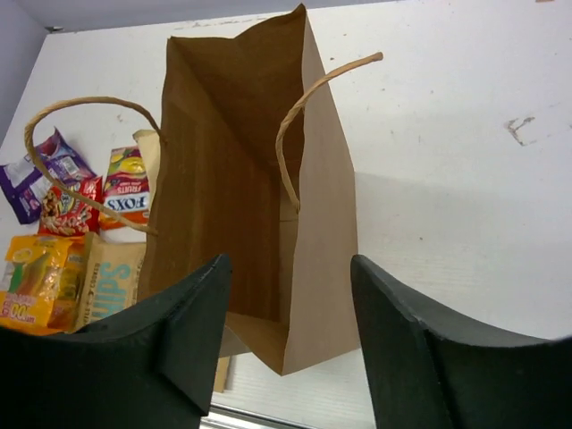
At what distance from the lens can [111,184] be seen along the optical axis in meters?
0.62

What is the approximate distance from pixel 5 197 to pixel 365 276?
0.80 metres

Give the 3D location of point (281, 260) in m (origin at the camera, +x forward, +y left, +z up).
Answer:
(0.511, 0.016, -0.058)

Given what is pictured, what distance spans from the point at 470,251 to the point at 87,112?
0.77 meters

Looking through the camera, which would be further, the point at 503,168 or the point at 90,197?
the point at 90,197

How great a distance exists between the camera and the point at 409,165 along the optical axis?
526mm

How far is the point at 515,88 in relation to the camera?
52.1 cm

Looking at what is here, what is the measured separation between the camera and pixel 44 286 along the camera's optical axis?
546 mm

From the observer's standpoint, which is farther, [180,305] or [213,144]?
[213,144]

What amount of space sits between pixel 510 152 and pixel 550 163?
51 mm

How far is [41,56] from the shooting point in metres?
0.83

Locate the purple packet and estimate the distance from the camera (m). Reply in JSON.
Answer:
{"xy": [29, 194], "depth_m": 0.665}

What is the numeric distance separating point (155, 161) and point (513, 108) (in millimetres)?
552

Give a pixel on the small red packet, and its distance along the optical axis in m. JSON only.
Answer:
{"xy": [67, 207], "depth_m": 0.619}

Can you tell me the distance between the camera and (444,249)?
47.9cm

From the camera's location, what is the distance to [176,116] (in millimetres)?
275

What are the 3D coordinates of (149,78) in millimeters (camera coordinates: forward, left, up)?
(715, 294, 291)

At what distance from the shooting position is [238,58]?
0.29m

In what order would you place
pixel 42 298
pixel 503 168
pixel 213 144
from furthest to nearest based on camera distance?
pixel 42 298, pixel 503 168, pixel 213 144
